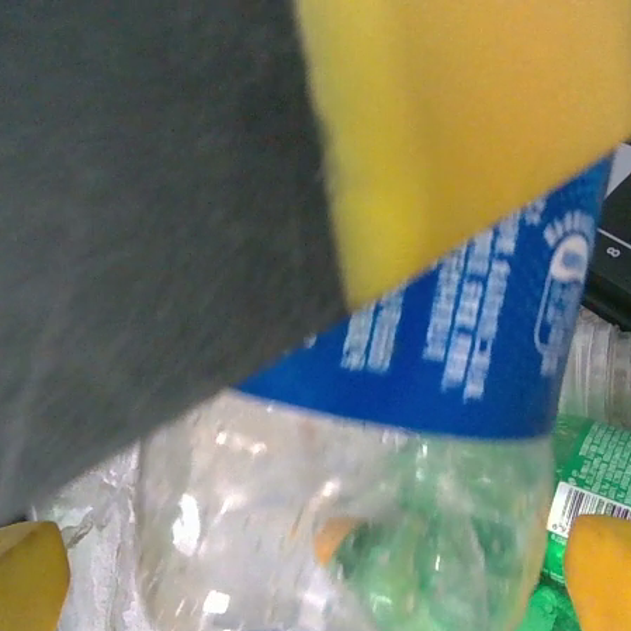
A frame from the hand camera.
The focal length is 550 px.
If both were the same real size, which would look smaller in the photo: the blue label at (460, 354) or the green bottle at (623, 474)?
the green bottle
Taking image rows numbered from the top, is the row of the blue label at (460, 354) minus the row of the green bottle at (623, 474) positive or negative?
negative
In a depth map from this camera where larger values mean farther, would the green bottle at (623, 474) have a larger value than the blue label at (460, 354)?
yes
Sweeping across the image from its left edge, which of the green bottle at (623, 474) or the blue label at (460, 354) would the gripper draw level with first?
the blue label
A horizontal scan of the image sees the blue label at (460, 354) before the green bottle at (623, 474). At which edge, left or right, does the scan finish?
right
